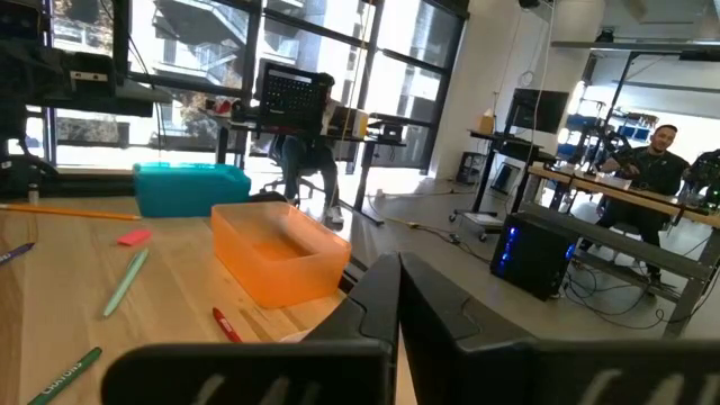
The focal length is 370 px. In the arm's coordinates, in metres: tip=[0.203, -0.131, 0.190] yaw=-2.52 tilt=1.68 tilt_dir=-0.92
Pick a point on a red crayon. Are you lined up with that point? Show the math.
Red crayon: at (226, 326)
Going straight down, the gripper lands: below the image
Gap right in the image ≈ -0.119 m
Gap up in the image ≈ 0.229 m
Image right, in the arm's axes = (cos(yaw), sin(yaw)) = (cos(-2.52), sin(-2.52)) = (-0.813, -0.582)
Image up, in the arm's axes = (-sin(yaw), cos(yaw)) = (0.582, -0.813)
Move = gap right · image right + gap up · image up = -0.119 · (-0.813, -0.582) + 0.229 · (0.582, -0.813) = (0.230, -0.117) m
New position = tip + move = (0.203, -0.131) + (0.230, -0.117) = (0.433, -0.248) m
Length of the move = √(0.230² + (-0.117)²) = 0.258 m
Lined up (within 0.02 m)? 0.258 ≥ 0.02, so no
